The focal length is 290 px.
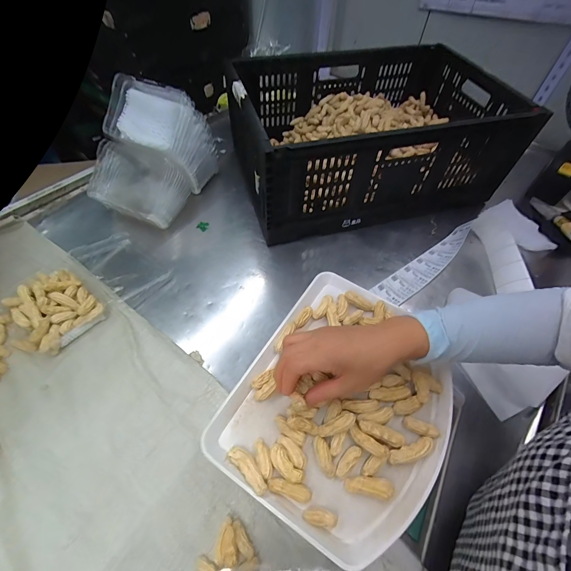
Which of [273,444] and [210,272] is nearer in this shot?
[273,444]

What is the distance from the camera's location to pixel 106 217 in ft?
2.225

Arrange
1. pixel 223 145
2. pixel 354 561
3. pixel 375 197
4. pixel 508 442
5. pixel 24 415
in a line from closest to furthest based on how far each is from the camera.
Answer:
1. pixel 354 561
2. pixel 24 415
3. pixel 508 442
4. pixel 375 197
5. pixel 223 145

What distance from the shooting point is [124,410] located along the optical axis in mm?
445

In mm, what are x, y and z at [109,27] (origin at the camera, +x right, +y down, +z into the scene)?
(-425, -622, 705)

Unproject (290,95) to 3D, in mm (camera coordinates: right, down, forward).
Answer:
(14, -487, 751)

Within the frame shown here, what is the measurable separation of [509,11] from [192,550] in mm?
1174

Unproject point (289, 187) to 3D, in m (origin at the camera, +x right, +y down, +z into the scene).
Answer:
(0.007, -0.185, 0.549)

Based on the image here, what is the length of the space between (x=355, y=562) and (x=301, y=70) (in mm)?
878

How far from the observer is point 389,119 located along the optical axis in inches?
27.72

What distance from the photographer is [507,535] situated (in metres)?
0.211

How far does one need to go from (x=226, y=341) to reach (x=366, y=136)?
42.9cm

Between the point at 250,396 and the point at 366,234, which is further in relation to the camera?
the point at 366,234

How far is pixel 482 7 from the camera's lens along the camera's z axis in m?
0.591

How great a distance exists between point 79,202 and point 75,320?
363mm

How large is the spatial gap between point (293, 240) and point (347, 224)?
12.8 cm

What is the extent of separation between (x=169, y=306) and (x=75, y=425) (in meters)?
0.224

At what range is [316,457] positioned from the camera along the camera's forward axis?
1.037ft

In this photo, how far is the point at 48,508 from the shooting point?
372mm

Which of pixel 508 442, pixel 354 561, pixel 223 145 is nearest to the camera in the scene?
pixel 354 561

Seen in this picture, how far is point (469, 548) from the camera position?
0.266 m

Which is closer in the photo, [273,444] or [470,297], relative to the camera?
[273,444]

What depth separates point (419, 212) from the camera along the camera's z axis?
2.326 feet
